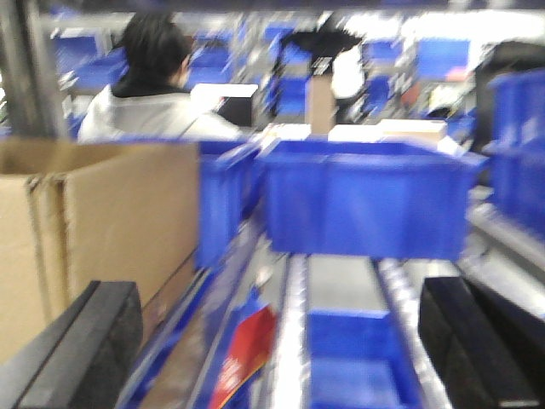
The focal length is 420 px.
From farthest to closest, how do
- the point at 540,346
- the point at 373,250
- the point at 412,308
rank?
the point at 373,250
the point at 412,308
the point at 540,346

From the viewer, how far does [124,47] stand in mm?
1319

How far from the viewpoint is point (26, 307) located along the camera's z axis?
29.4cm

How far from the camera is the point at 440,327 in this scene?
0.10 metres

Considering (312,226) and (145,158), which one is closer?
(145,158)

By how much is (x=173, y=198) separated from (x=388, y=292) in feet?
1.10

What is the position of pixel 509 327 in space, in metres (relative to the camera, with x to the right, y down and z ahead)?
(0.050, 0.029, 0.089)

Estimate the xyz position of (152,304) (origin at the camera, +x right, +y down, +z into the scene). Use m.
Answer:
(-0.128, 0.124, 0.454)

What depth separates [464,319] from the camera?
0.10 metres

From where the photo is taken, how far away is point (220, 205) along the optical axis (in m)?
0.65

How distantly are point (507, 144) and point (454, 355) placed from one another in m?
0.95

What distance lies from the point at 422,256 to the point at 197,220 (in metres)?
0.38

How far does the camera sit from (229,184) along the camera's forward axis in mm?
668

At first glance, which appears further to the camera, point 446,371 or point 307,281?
point 307,281

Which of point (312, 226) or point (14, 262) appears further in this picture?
point (312, 226)

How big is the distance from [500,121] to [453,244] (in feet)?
1.29

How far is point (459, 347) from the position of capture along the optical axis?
3.58 inches

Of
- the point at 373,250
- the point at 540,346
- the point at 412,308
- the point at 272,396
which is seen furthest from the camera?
the point at 373,250

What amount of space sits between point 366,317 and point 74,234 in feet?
3.58

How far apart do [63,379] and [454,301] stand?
8.7 cm

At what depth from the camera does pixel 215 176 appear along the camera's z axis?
624mm

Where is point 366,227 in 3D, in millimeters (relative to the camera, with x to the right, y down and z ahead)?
(157, 63, 699)

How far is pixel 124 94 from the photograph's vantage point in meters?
1.24
